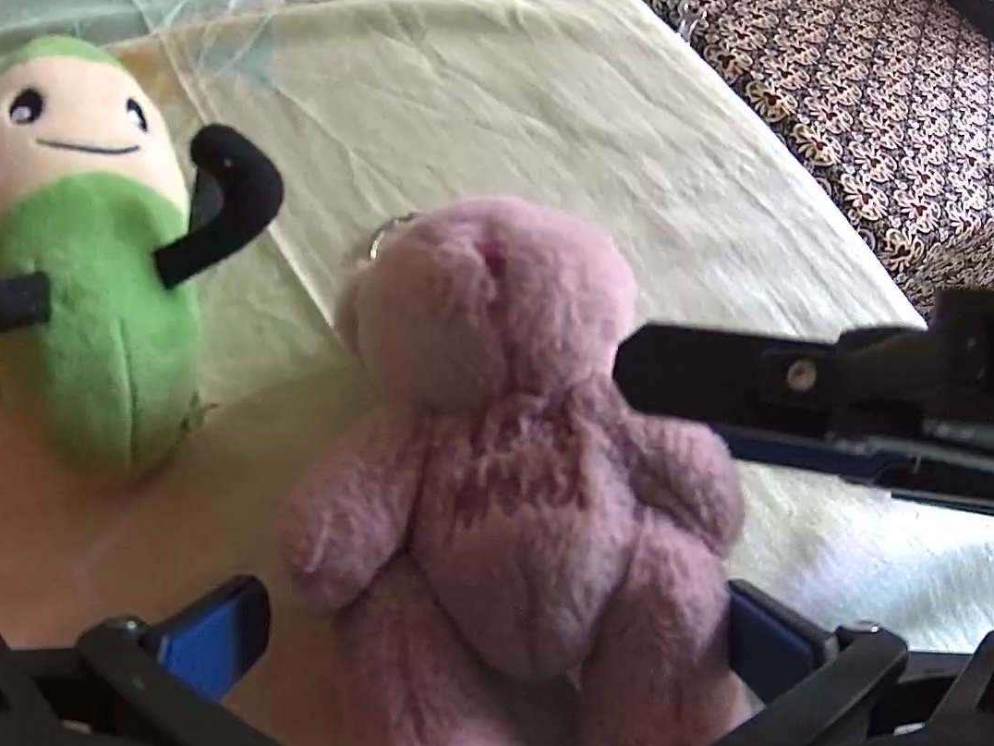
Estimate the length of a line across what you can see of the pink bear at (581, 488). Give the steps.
Physical size ~ 8.9 cm
Edge pixels: (293, 500), (739, 482)
Size in the image = sqrt((739 - 293)**2 + (500 - 482)**2) = 446 px
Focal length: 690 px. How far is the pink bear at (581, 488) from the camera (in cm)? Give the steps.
Depth = focal length * physical size / size in the image = 690 * 8.9 / 446 = 13.8 cm
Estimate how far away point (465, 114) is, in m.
0.226
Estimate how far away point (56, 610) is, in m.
0.146
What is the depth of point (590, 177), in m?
0.220
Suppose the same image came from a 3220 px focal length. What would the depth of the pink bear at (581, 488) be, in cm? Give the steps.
Depth = focal length * physical size / size in the image = 3220 * 8.9 / 446 = 64.3 cm
